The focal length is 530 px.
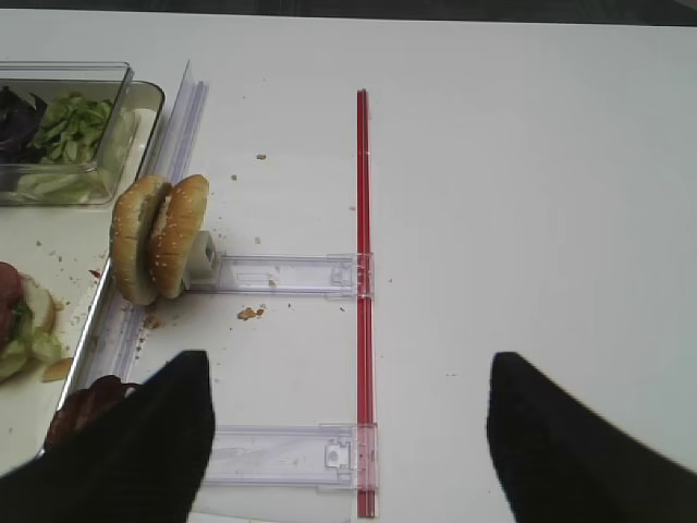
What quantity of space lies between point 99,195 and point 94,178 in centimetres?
1.7

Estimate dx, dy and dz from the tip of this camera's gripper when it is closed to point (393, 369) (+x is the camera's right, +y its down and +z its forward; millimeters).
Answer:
(29, 52, 243)

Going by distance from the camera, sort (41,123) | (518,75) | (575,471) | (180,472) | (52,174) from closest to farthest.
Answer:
(575,471), (180,472), (52,174), (41,123), (518,75)

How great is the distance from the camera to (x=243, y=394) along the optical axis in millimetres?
349

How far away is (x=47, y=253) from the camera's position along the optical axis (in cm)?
41.0

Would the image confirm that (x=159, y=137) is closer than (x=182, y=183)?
No

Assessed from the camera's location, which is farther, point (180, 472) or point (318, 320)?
point (318, 320)

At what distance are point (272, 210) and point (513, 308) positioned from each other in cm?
20.7

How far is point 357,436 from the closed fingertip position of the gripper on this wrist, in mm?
232

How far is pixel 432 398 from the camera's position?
352mm

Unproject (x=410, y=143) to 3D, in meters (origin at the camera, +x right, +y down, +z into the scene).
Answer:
(0.055, -0.096, 0.501)

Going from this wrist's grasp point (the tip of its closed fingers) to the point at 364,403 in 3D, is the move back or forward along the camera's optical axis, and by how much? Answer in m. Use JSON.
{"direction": "forward", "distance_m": 0.228}

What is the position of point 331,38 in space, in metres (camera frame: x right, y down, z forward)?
(-0.023, -0.233, 0.604)

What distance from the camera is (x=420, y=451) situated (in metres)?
0.331

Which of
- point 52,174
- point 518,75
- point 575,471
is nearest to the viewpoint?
point 575,471

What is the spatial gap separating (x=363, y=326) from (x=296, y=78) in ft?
0.978

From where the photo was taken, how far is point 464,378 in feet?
1.181

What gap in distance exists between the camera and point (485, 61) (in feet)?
1.911

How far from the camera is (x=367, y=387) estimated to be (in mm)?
354

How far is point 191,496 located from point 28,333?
0.986 ft

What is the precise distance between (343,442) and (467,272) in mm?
161

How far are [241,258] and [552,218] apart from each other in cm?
25.9

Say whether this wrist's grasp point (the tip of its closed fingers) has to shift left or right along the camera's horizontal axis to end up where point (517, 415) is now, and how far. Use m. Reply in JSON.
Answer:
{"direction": "right", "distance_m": 0.031}

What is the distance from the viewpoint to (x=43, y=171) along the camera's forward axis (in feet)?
1.374

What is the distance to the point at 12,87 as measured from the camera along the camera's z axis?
0.489 meters

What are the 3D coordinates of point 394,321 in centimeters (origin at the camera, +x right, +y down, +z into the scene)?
(3.1, 5.6, 38.5)
